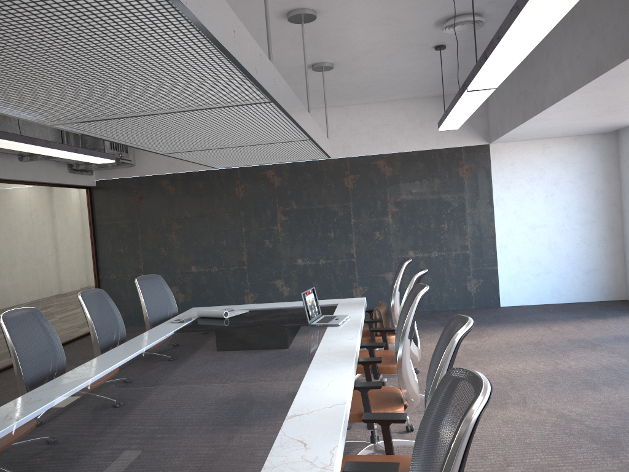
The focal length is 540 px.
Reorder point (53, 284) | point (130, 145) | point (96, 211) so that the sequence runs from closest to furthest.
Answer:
point (130, 145)
point (53, 284)
point (96, 211)

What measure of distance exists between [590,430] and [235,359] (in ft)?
8.27

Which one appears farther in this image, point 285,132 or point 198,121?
point 285,132

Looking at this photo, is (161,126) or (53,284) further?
(53,284)

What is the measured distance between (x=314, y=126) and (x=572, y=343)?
385 centimetres

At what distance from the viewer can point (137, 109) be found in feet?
9.89

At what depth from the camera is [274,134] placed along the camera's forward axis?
14.2ft

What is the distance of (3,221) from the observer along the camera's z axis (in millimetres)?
7108

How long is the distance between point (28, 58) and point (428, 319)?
270 inches

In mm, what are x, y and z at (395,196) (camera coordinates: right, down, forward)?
(1283, -619, 8650)

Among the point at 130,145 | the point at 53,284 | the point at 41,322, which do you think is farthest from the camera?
the point at 53,284

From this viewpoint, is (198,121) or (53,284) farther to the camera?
(53,284)

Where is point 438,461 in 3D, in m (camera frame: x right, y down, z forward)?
(0.32, 0.58, 1.39)

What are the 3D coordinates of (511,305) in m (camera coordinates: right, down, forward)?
(3.08, 1.08, 8.50)

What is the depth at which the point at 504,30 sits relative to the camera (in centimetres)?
271

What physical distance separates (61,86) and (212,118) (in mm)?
1120

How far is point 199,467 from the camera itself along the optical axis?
2.04 metres

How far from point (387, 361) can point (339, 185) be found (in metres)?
4.80

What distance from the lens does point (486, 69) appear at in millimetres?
3298

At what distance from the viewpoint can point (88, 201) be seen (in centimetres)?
920

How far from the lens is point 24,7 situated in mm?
1574

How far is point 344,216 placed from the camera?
28.7ft

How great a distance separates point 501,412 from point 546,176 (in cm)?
513
